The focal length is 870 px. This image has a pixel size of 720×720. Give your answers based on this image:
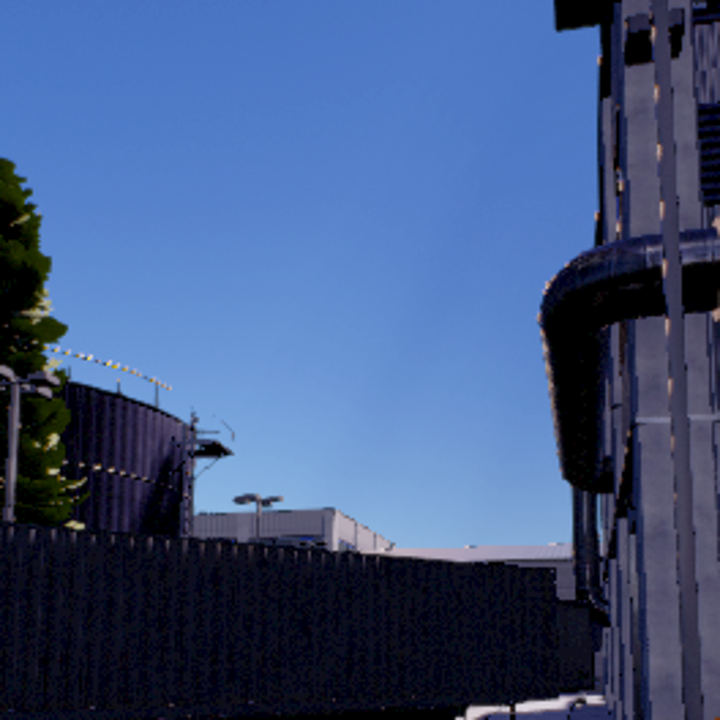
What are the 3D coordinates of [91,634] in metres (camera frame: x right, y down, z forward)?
(-3.38, 3.50, 10.62)

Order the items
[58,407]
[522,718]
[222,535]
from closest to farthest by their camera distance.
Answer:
[522,718]
[58,407]
[222,535]

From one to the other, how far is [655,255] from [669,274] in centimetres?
76

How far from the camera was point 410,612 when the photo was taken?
13.5 meters

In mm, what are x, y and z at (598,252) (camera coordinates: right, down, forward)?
(2996, -1209, 11310)

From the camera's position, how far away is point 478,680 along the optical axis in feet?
45.5

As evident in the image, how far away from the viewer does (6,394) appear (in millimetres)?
27274

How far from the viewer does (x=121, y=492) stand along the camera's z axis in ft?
110

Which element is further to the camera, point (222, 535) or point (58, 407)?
point (222, 535)

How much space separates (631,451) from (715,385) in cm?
175

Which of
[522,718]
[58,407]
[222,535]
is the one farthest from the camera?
[222,535]

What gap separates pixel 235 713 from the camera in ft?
37.1

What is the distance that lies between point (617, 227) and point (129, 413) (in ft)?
71.4

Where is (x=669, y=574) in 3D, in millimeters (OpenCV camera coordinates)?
(3973, 2775, 10702)

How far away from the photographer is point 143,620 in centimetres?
1101

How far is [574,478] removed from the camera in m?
20.5

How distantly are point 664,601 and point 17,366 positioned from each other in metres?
22.1

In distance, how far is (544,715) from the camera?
26962 mm

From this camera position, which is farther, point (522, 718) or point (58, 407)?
point (58, 407)

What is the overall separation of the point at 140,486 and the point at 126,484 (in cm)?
70

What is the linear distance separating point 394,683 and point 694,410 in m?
6.02

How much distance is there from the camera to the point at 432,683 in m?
13.3
